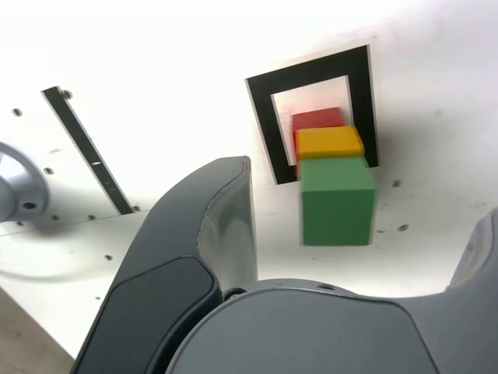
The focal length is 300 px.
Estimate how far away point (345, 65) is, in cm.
23.7
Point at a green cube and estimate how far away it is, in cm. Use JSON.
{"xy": [338, 186], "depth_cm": 16.4}
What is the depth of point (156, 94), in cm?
27.1
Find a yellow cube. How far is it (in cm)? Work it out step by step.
Location: (324, 142)
Opposite edges: (296, 143), (361, 141)
Apparent size = √((361 − 296)² + (143 − 141)²) = 65 px
Actual size ≈ 4.2 cm
Distance = focal length × actual size ÷ apparent size = 300 × 4.2 ÷ 65 = 19.4 cm
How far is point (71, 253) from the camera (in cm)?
40.7
